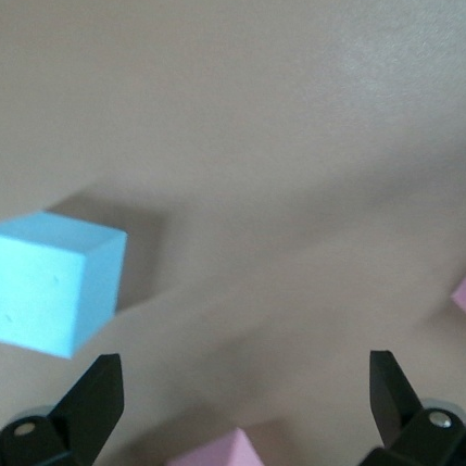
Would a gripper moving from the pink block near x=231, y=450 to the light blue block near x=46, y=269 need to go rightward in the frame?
no
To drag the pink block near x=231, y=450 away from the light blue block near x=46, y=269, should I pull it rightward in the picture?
yes
